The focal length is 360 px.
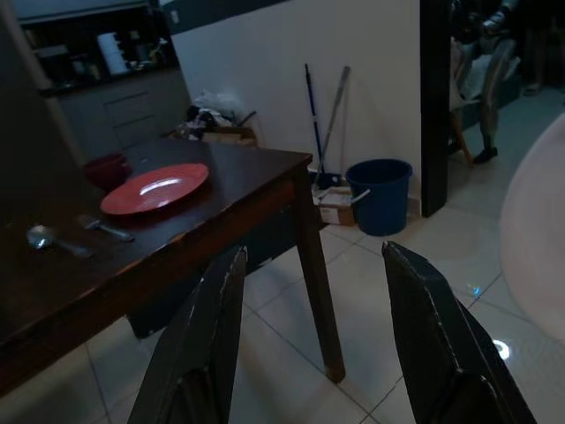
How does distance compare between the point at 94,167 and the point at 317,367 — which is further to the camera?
the point at 317,367

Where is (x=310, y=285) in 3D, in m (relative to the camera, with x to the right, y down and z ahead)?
(0.056, 0.170, 0.861)

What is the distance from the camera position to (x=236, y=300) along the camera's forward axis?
0.297 feet

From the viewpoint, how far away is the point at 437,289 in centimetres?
8.3

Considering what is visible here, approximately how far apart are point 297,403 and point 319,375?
10.4 centimetres

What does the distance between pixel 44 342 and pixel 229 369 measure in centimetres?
46.5

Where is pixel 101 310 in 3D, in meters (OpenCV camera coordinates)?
(-0.240, 0.125, 0.471)

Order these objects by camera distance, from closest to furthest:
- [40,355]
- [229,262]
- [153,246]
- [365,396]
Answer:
[229,262]
[40,355]
[153,246]
[365,396]

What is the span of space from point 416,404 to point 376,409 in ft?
3.311

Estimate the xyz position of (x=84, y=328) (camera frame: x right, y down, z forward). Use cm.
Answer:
(-25.7, 14.5, 46.3)

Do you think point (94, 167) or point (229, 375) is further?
point (94, 167)

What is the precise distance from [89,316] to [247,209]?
0.915 feet

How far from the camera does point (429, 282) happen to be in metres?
0.086

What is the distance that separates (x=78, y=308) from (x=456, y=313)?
490mm

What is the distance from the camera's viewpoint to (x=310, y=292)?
87.8 cm

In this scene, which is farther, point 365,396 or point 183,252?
point 365,396

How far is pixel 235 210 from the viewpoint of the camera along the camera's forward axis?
603 millimetres

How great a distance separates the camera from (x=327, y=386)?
103.8 centimetres

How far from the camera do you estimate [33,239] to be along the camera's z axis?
619mm

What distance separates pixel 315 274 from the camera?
0.829 meters

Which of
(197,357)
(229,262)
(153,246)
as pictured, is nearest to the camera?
(197,357)

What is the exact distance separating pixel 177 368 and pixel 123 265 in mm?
489

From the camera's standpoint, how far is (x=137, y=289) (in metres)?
0.501
